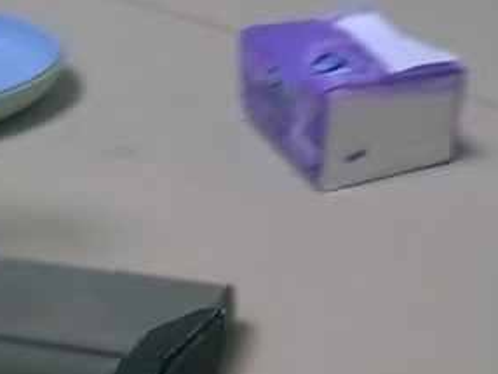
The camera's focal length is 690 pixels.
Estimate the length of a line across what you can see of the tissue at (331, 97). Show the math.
Actual size ≈ 13.7 cm
Edge pixels: (252, 117), (462, 67)
Size in the image = √((462 - 252)² + (117 - 67)²) = 216 px
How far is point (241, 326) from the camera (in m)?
0.29
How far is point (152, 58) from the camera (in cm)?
57.5
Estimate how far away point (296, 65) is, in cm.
39.2
